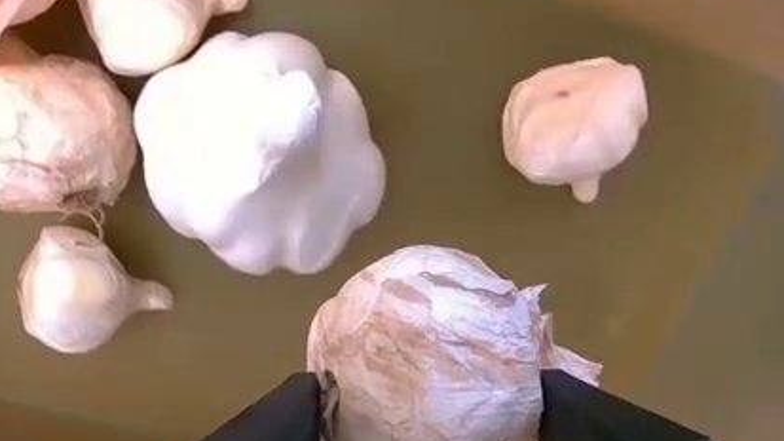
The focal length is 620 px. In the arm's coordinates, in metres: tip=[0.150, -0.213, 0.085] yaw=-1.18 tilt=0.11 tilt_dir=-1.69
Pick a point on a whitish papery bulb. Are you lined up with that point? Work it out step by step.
Whitish papery bulb: at (431, 373)
Going straight down, the gripper lands at: (422, 404)
Offset right in the image ≈ 0.000 m
Offset up in the image ≈ 0.012 m
Image right, in the arm's axes = (cos(yaw), sin(yaw)) = (cos(-1.18), sin(-1.18)) = (0.381, -0.925)
Image up, in the arm's axes = (-sin(yaw), cos(yaw)) = (0.925, 0.381)
Move = offset right · image right + offset up · image up = 0.000 · (0.381, -0.925) + 0.012 · (0.925, 0.381) = (0.011, 0.005) m
Target = tip + move = (0.150, -0.213) + (0.011, 0.005) = (0.161, -0.208) m
Distance to move = √(0.011² + 0.005²) = 0.012 m
Lined up (within 0.02 m)? 0.012 < 0.02, so yes
